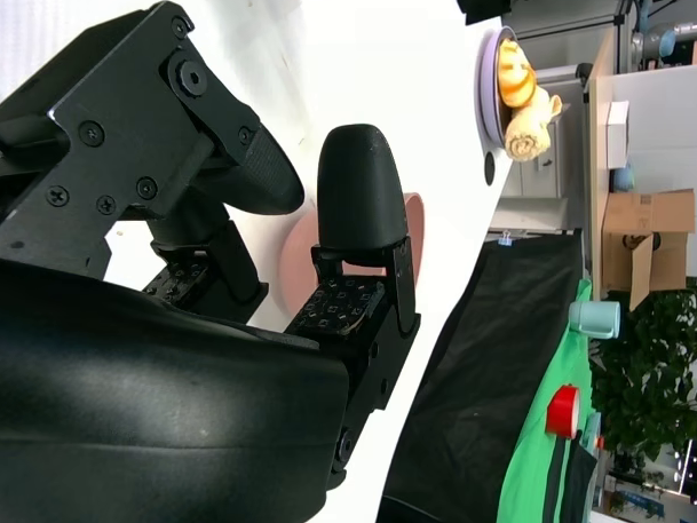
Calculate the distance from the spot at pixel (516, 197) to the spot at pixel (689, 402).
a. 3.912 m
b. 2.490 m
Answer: b
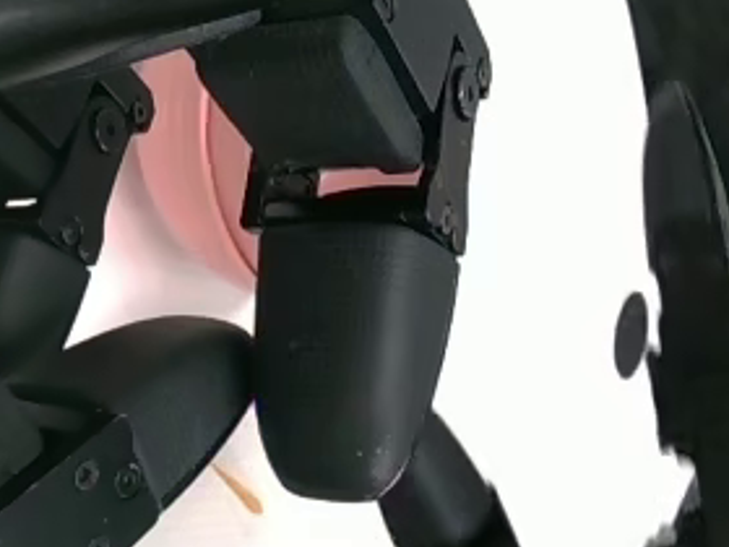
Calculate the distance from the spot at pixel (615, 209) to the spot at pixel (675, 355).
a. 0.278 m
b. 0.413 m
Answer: b
